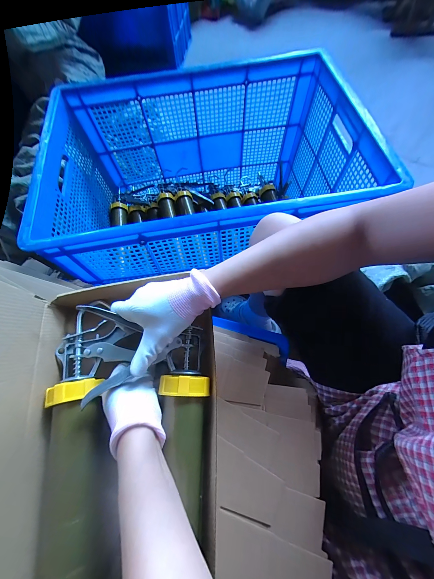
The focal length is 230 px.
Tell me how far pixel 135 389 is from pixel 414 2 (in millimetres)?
2444

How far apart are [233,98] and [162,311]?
866 mm

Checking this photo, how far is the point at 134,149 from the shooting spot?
2.787ft

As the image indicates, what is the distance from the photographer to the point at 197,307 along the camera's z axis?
273mm

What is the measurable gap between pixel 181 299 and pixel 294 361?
271 mm

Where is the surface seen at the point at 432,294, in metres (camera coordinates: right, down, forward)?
(0.654, 0.014, 0.689)

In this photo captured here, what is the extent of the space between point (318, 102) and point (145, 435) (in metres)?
1.011

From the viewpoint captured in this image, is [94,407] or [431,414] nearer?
[431,414]

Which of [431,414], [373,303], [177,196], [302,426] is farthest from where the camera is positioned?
[177,196]

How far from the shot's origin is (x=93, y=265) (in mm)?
550

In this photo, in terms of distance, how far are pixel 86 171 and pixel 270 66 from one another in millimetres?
735

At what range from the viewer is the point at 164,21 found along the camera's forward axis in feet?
4.943

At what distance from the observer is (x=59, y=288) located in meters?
0.414

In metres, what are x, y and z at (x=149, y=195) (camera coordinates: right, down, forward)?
(-0.288, -0.397, 0.962)

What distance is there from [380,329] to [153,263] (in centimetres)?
49.6

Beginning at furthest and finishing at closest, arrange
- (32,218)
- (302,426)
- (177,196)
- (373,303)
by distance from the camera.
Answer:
(177,196), (32,218), (373,303), (302,426)

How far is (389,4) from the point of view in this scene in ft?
4.398

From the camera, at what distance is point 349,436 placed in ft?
0.994

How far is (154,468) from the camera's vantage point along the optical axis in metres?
0.218

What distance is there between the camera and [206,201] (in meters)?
0.925

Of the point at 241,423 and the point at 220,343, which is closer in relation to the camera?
the point at 241,423

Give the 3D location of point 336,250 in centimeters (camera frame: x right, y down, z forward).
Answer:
(15.0, -4.9, 28.4)

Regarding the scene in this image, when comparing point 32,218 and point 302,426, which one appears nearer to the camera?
point 302,426
